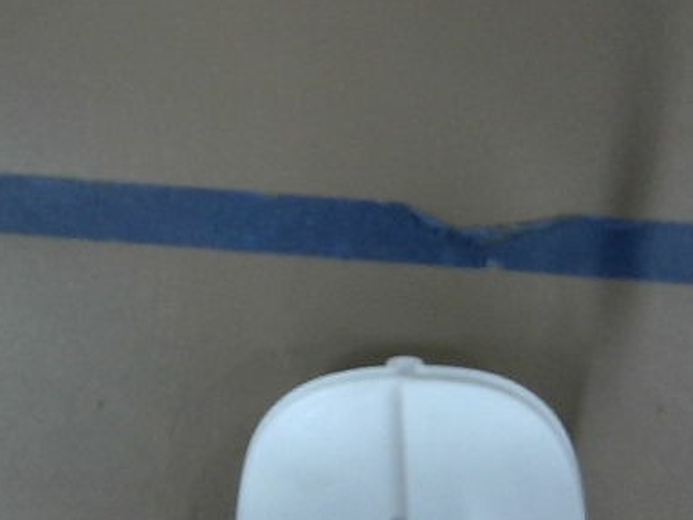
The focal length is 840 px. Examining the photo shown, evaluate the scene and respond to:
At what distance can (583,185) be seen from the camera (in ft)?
0.439

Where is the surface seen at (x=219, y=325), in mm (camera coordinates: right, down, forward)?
(-22, 11, 142)

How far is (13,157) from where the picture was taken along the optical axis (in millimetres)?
137

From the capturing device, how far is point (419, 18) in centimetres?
12.9

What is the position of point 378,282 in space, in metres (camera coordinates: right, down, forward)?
(0.005, 0.004, 0.139)

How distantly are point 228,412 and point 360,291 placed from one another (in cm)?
3.2

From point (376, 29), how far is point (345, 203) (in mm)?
27

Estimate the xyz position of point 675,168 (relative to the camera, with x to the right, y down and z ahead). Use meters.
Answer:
(0.052, -0.014, 0.133)

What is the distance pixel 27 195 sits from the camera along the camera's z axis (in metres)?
0.138

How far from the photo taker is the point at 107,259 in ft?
0.460

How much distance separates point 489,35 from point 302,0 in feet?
0.095

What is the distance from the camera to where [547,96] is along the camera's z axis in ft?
0.430

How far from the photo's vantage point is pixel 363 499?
0.130m

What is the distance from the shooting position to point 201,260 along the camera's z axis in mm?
140

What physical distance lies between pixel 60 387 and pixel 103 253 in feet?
0.086

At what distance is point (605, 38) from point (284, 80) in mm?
49

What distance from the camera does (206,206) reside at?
0.451 ft

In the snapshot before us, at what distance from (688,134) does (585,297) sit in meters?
0.030
